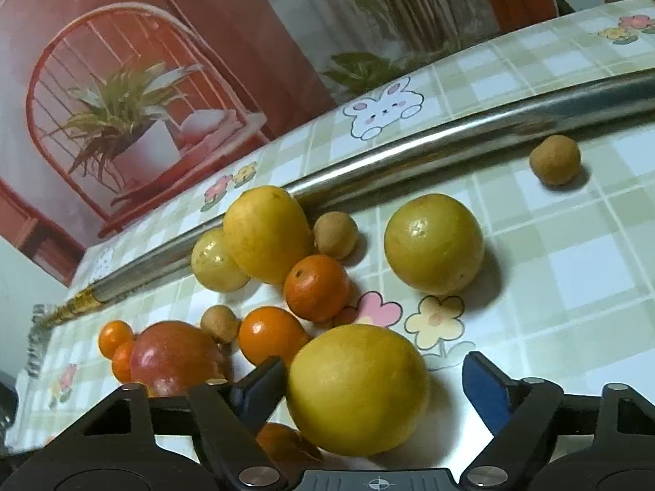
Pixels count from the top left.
Sorting by position in the frame with the lowest in the image listed first, which of the large yellow citrus fruit near column 357, row 390 or the round yellow-green fruit near column 433, row 244 comes first? Return JSON.

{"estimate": "the large yellow citrus fruit"}

Pulling the round yellow-green fruit near column 433, row 244 to centre it in the picture: is the leading edge its right or left side? Return JSON.

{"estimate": "left"}

